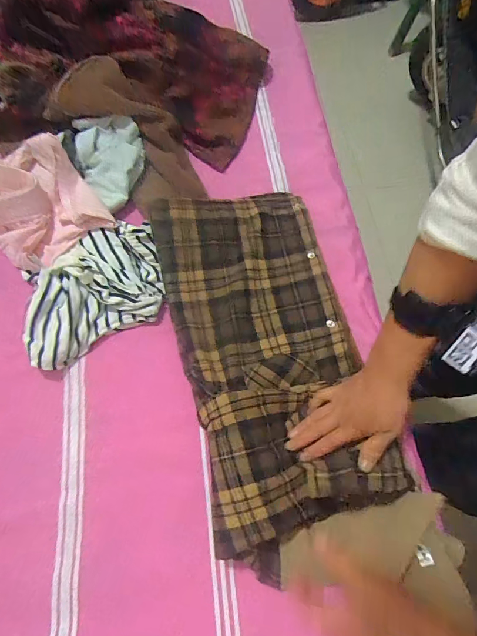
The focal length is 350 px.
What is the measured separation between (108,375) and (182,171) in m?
0.37

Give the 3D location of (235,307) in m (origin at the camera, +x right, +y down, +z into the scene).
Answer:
(-0.004, -0.015, 0.523)

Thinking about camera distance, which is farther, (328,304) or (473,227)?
(328,304)

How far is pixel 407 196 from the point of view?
4.827 ft

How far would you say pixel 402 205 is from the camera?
1483 millimetres

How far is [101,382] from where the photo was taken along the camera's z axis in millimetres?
500

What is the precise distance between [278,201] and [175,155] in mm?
200

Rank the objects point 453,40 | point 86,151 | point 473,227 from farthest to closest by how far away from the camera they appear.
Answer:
point 453,40 → point 86,151 → point 473,227

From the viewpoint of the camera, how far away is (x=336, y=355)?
1.665ft

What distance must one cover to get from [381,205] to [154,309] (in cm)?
124.8

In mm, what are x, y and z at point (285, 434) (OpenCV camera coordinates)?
(61, 150, 457)

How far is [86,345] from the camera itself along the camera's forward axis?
51.8 cm

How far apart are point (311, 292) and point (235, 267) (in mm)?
123

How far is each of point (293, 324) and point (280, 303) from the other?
0.04 meters

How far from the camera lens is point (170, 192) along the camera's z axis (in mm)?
619

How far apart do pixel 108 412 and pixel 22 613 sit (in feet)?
0.77

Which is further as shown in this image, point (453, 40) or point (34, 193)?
point (453, 40)

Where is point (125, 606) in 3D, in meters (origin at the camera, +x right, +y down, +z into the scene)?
(-0.131, 0.334, 0.411)

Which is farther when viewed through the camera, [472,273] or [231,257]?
[231,257]

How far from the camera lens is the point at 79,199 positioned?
563 millimetres

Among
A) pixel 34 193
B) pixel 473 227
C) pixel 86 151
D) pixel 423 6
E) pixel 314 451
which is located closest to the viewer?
pixel 473 227

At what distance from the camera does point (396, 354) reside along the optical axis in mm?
379

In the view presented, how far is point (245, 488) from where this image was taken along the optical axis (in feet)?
1.30
